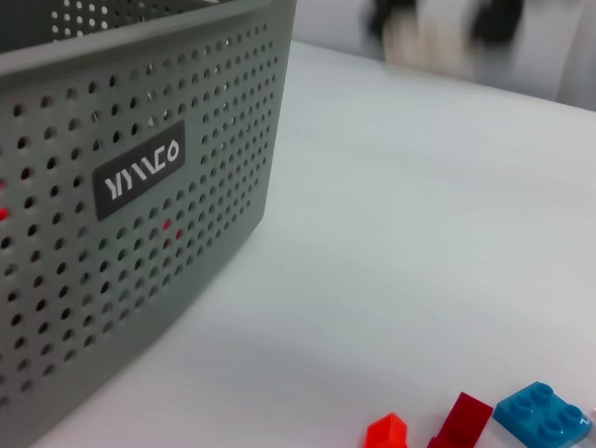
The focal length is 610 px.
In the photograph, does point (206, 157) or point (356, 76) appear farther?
point (356, 76)

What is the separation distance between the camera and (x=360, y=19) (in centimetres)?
81.9

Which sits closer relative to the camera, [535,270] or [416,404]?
[416,404]

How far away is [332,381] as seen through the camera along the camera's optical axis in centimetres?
30.0

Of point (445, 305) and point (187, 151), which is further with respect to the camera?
point (445, 305)

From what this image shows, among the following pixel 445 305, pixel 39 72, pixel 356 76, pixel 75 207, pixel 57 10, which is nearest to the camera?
pixel 39 72

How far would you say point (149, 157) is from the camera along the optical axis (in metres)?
0.242

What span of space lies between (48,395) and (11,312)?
0.049 m

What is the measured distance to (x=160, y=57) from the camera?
0.227 metres

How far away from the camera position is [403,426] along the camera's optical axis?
0.269m

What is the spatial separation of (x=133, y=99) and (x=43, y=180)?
1.81 inches

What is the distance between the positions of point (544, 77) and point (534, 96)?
0.026 metres

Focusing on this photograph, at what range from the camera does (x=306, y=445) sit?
26.5 cm

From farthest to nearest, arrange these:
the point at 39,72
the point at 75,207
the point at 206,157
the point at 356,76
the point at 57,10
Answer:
the point at 356,76
the point at 57,10
the point at 206,157
the point at 75,207
the point at 39,72

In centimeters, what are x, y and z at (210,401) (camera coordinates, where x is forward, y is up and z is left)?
(27.9, -8.1, 4.0)

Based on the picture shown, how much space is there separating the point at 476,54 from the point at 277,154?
0.388 metres

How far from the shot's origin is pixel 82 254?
0.224m

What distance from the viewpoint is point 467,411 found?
28.1 cm

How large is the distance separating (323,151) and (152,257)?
29.6cm

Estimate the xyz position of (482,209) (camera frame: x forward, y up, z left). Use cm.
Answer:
(47.8, 1.1, -14.2)

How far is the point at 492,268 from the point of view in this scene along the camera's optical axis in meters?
0.406

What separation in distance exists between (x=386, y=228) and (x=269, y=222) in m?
0.083

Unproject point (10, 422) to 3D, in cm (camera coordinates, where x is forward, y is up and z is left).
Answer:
(22.2, -7.1, 10.3)
